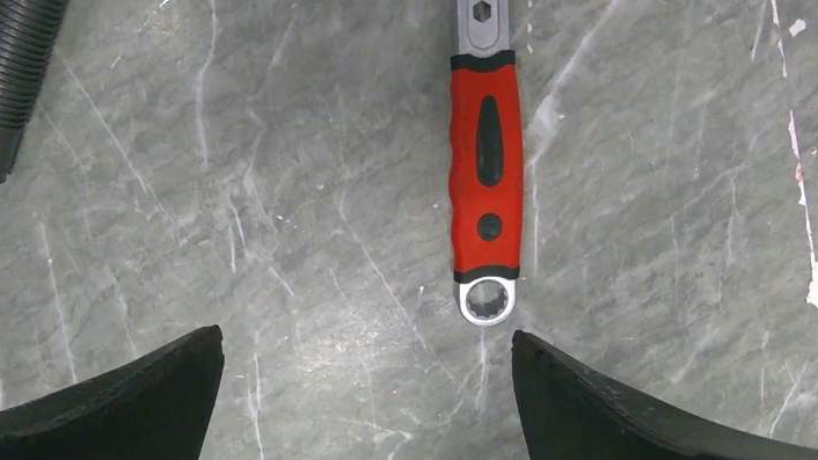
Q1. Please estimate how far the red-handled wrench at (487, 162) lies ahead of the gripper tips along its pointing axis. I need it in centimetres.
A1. approx. 11.2 cm

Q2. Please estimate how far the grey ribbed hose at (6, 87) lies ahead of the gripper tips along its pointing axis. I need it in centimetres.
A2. approx. 12.5 cm

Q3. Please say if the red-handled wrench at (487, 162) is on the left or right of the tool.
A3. right

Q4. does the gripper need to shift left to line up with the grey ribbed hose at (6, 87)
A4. yes

